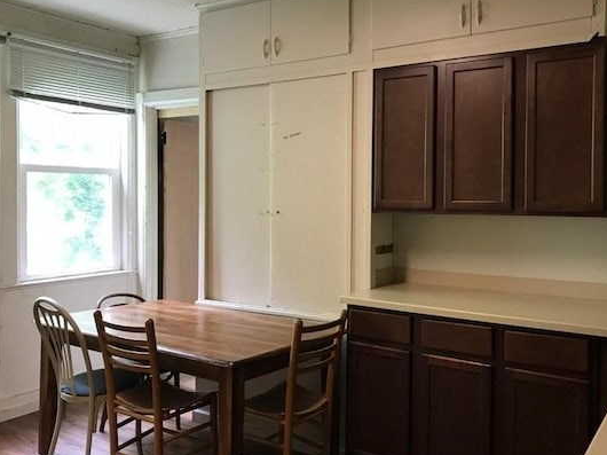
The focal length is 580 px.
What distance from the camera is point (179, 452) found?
338cm

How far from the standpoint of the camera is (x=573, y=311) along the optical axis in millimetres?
2476

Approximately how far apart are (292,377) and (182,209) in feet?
8.39

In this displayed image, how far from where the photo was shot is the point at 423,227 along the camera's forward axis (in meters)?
3.22

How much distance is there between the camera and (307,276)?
332 centimetres

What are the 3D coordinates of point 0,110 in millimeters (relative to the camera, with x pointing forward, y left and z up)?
(3755, 1913, 740)

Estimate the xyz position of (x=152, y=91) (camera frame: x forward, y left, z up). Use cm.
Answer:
(450, 115, 104)

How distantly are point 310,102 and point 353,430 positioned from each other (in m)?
1.75

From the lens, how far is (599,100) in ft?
7.82

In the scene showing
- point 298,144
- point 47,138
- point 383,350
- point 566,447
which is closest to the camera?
point 566,447

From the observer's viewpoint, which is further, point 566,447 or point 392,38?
point 392,38

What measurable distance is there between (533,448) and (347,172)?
158 cm

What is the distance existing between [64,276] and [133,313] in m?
1.08

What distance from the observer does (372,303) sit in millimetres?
2790

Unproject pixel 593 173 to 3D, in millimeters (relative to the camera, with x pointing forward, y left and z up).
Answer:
(2408, -1222, 226)

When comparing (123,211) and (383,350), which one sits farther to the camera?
(123,211)

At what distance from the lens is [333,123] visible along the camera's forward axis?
125 inches

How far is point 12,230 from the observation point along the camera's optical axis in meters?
3.85

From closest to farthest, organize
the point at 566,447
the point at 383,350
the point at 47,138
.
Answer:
1. the point at 566,447
2. the point at 383,350
3. the point at 47,138

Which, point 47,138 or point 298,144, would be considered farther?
point 47,138

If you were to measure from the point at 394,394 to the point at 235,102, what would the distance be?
1.96m

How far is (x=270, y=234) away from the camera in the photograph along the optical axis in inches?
136

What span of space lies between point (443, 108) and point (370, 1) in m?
0.72
